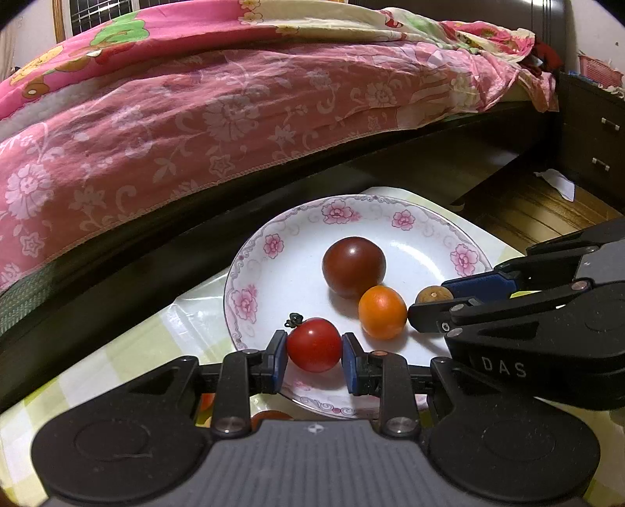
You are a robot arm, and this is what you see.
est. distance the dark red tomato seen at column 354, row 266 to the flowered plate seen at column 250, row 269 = 0.074 meters
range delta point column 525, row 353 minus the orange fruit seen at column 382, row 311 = -0.100 meters
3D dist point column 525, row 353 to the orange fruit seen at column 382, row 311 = 0.103 meters
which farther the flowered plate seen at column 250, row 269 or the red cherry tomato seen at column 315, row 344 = the flowered plate
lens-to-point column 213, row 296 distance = 0.212 meters
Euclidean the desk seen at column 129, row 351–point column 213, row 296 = 0.080 meters
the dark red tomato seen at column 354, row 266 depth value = 0.182 meters
